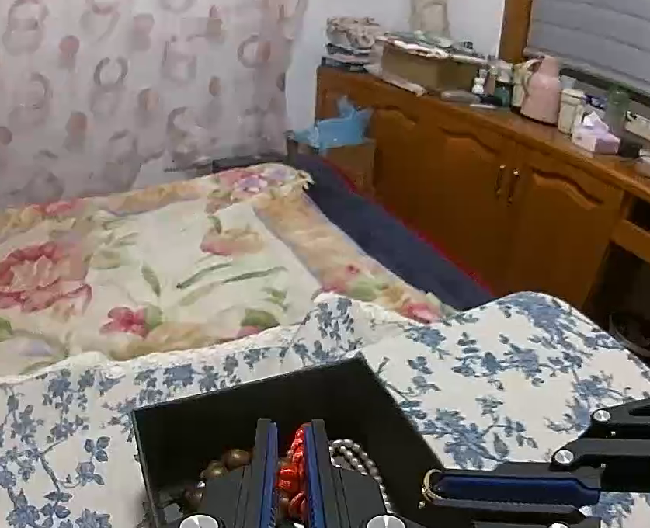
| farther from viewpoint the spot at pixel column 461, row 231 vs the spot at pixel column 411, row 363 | spot at pixel column 461, row 231 |
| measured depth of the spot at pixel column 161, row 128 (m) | 1.90 |
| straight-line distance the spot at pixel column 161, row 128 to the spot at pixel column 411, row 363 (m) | 1.85 |
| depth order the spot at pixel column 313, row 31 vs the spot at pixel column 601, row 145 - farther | spot at pixel column 313, row 31 |
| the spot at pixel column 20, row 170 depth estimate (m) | 1.62 |
